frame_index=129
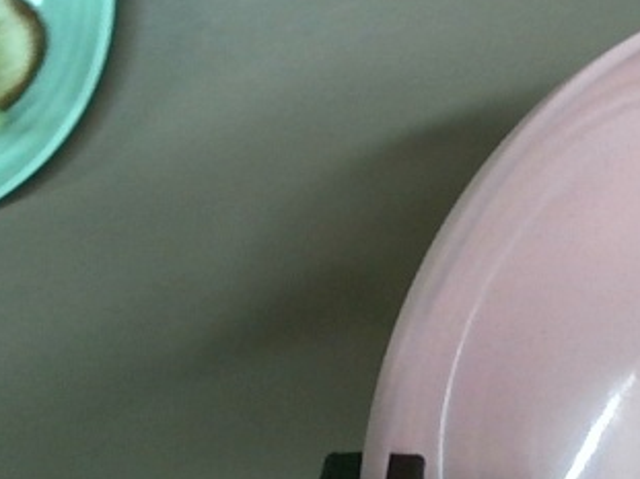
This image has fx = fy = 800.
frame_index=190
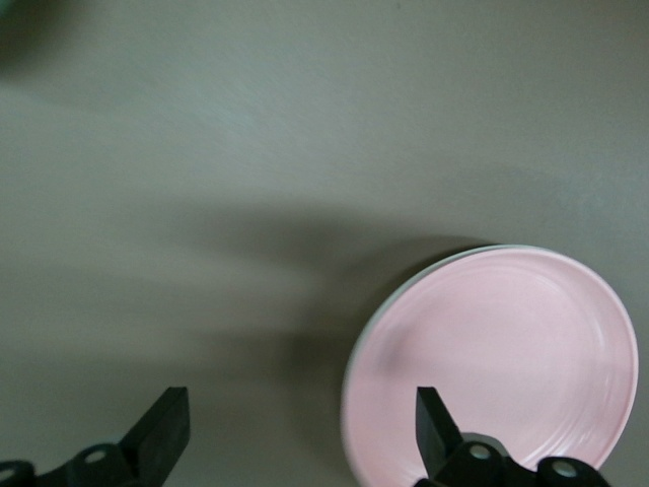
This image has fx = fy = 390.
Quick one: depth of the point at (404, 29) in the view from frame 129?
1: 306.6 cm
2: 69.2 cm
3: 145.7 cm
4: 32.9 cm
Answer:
4
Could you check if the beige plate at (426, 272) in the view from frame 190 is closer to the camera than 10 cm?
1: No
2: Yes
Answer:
1
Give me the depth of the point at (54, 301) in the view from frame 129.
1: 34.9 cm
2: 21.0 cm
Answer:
1
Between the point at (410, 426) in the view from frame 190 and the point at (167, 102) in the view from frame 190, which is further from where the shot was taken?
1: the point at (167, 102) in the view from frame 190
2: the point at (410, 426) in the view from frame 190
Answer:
2
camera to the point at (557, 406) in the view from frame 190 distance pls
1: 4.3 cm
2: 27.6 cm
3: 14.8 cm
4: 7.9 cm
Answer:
2
